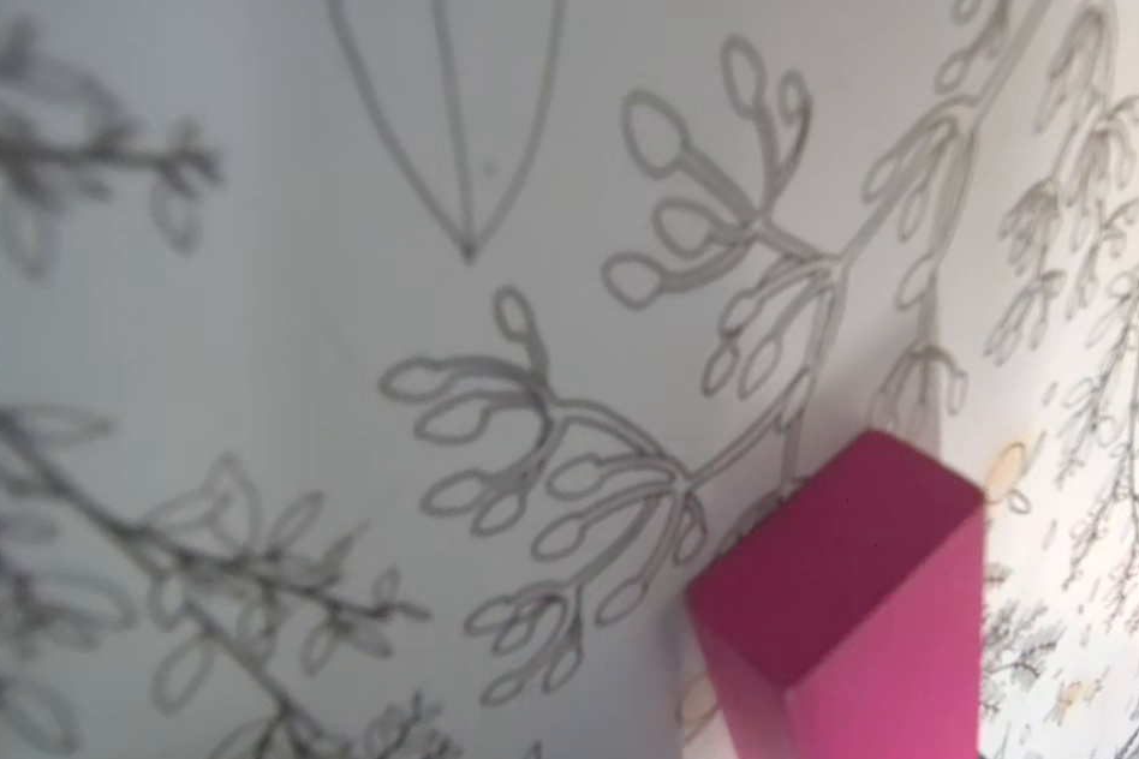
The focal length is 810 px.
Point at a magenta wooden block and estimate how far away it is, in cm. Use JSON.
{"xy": [839, 603], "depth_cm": 7.4}
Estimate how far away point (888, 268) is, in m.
0.078
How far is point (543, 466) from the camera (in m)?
0.063
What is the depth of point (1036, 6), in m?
0.075
